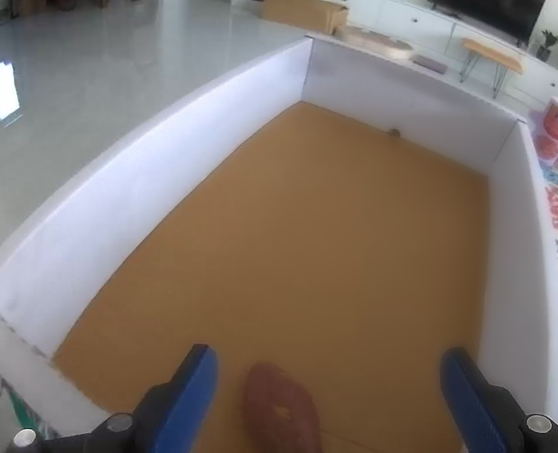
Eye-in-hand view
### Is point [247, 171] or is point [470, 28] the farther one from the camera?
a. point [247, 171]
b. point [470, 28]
b

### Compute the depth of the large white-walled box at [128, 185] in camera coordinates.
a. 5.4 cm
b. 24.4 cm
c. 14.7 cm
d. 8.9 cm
b

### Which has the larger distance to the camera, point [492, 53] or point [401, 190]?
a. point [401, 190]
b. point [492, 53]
b

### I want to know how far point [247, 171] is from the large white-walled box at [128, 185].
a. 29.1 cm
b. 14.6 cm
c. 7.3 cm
b

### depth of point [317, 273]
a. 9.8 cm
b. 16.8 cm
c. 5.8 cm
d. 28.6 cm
d

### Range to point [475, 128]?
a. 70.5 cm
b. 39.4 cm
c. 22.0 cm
b

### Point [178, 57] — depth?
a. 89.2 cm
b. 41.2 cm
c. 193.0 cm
c

